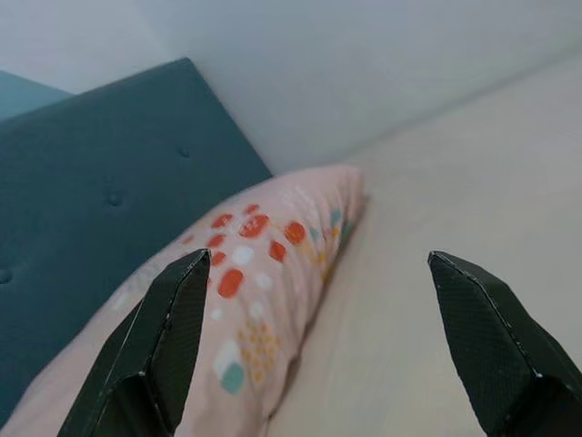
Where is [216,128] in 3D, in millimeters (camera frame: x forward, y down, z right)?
(959, -219, -189)

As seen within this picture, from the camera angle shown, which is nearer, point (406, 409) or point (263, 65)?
point (406, 409)

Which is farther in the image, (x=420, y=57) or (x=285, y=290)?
(x=420, y=57)

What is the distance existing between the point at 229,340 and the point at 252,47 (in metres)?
0.747

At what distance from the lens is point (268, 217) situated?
1.594ft

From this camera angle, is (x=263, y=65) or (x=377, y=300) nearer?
(x=377, y=300)

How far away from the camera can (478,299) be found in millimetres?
86

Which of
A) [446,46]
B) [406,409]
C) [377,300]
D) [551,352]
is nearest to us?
[551,352]

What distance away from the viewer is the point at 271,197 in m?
0.539

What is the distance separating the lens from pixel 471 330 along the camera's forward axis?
8.9 cm

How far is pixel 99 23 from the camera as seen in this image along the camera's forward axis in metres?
0.895

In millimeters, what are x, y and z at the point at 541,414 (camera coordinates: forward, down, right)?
(69, 38, 48)

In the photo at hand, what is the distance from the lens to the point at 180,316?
8.5 cm

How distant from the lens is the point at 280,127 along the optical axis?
0.970m

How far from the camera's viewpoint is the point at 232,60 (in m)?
0.922

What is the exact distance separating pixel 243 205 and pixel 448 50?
0.582 m

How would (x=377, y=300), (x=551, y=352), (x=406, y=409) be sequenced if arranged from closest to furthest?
(x=551, y=352) → (x=406, y=409) → (x=377, y=300)

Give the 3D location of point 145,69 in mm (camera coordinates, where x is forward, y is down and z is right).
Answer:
(951, -371, -373)

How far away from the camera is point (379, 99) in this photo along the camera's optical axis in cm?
85.0

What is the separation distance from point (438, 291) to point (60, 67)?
36.84 inches

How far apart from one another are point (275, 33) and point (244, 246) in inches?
24.15

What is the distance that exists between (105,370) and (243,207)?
46.8 centimetres

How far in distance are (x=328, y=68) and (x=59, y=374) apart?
76.4 cm
